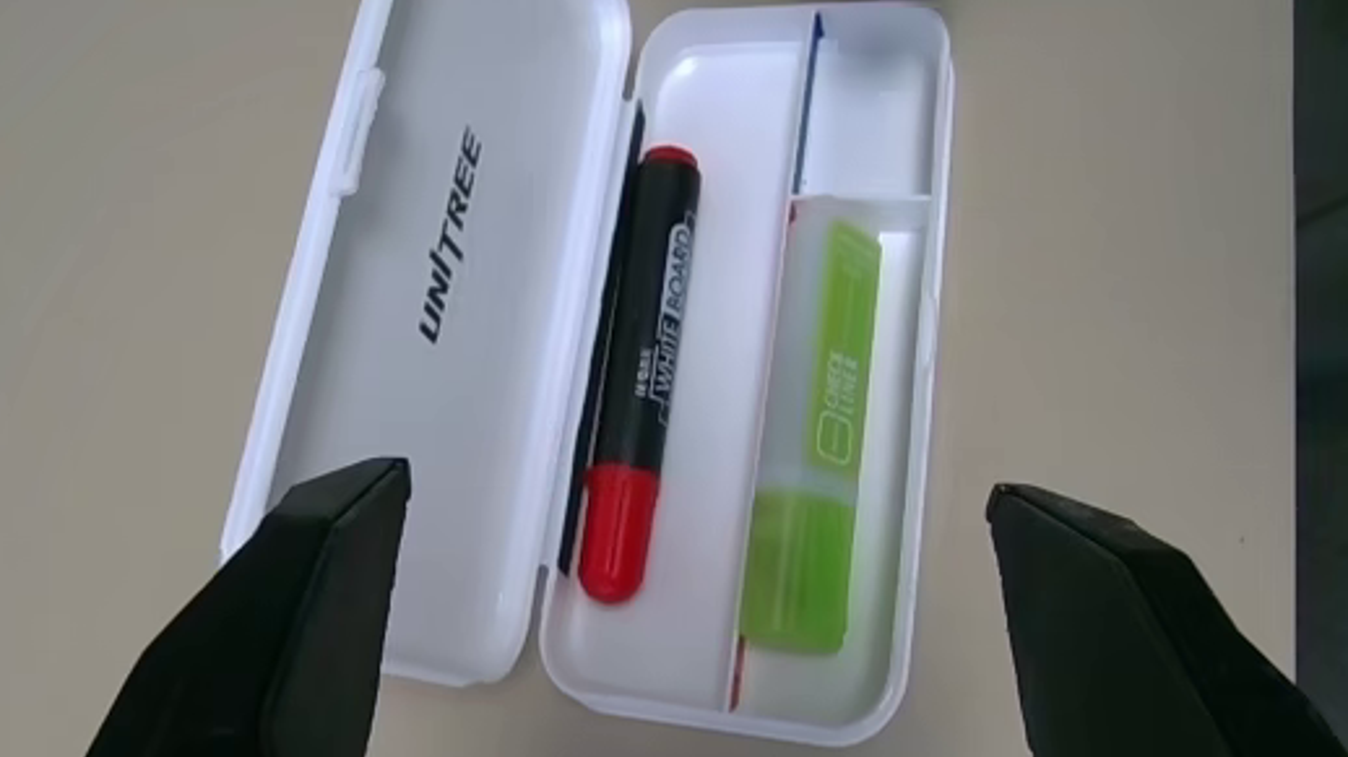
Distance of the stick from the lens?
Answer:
Roughly 243 mm.
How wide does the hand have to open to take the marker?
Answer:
Roughly 17 mm.
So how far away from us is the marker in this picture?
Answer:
Roughly 264 mm.
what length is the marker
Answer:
Roughly 126 mm.
